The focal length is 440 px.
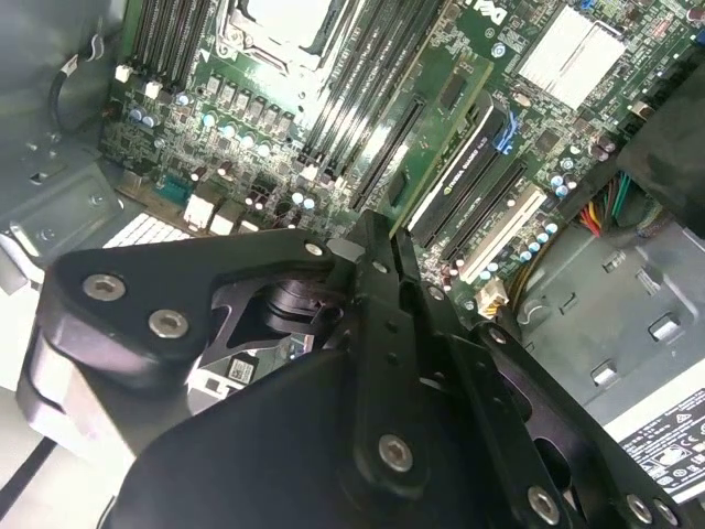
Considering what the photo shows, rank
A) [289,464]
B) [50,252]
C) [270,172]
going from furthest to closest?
[270,172]
[50,252]
[289,464]

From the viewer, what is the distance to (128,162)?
32.4 cm

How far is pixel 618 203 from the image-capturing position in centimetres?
26.3

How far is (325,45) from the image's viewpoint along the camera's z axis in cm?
26.4

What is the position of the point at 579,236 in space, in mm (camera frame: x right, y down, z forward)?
(158, -17, 299)

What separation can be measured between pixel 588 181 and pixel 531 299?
9.0cm

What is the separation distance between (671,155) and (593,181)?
6.0 centimetres

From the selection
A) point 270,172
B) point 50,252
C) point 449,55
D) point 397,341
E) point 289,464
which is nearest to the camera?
point 289,464

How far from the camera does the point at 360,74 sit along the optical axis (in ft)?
0.90

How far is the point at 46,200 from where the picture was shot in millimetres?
237

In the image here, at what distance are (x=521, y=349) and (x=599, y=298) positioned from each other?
16.9 cm

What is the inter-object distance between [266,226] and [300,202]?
3.3 cm

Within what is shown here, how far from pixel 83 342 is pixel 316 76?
247 millimetres

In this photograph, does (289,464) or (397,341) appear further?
(397,341)

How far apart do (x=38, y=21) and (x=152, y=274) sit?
0.695ft

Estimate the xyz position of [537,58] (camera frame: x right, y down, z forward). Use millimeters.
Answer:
(108, -118, 252)

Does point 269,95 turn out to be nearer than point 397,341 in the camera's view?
No

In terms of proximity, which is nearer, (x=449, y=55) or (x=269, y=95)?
(x=449, y=55)

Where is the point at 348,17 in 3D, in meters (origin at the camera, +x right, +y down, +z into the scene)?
(-0.001, -0.144, 0.256)

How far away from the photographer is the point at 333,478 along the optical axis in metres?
0.07

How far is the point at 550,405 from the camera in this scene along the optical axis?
0.344ft

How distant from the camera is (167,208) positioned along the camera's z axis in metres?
0.32

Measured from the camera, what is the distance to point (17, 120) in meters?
0.23
